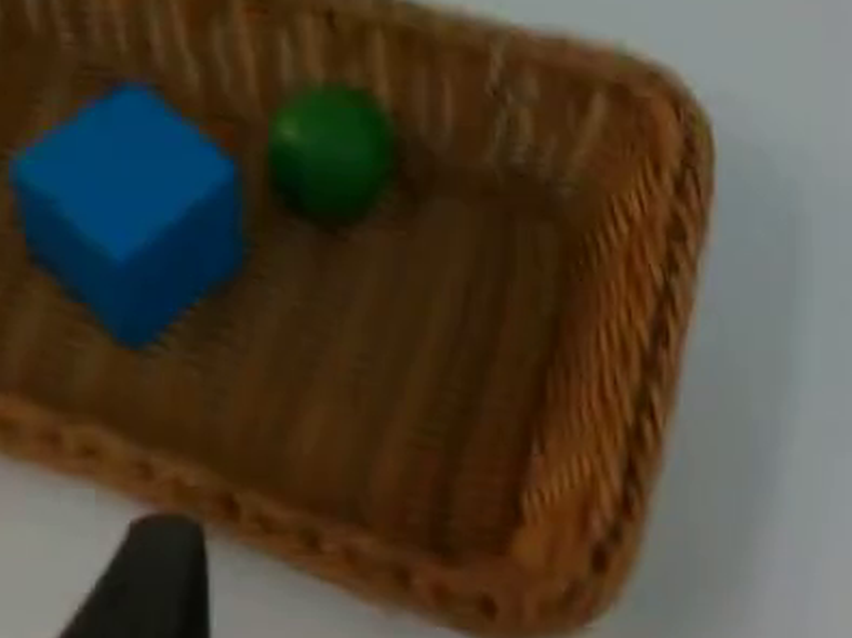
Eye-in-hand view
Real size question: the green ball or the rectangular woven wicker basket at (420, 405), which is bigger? rectangular woven wicker basket
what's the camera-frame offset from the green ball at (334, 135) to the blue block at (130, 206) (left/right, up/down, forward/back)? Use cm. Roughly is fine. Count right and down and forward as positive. -6, 2, -4
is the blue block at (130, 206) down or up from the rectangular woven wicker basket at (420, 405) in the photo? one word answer up
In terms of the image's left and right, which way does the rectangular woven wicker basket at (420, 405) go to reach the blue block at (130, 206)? left
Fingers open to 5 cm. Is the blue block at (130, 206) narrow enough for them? no
